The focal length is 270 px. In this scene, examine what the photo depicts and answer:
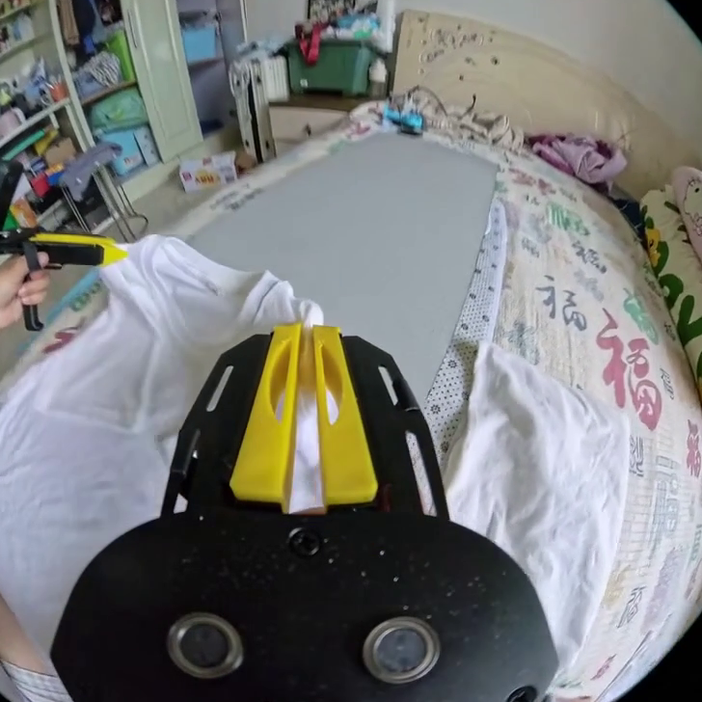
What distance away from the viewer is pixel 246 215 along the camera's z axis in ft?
1.45

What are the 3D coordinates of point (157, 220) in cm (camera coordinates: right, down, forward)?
(-111.9, -77.1, 122.4)

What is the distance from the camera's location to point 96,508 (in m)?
0.18

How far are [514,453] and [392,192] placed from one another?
520 mm

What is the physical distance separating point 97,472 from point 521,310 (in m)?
0.61

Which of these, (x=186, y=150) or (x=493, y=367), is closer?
(x=493, y=367)

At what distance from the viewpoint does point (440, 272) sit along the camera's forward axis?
38.9cm

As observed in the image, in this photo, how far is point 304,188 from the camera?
1.666ft

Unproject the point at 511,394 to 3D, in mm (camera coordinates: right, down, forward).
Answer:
(182, 50, 284)

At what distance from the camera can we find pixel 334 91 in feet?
3.57

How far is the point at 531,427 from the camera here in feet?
0.85

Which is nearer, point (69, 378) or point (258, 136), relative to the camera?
point (69, 378)

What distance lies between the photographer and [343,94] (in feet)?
3.55

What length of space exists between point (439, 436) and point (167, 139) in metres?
2.31

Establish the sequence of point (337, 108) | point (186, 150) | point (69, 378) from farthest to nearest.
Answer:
1. point (186, 150)
2. point (337, 108)
3. point (69, 378)

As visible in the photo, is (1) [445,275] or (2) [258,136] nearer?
(1) [445,275]

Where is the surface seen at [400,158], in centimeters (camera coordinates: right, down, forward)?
(15.8, -52.9, 65.0)

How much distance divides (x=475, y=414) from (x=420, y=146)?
0.88 meters

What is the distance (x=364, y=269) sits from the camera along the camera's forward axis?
37.9 centimetres

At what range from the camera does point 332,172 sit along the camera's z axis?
0.56 metres

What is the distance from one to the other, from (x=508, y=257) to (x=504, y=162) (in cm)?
68.8

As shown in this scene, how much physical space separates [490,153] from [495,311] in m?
0.89

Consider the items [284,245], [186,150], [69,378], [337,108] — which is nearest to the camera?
[69,378]
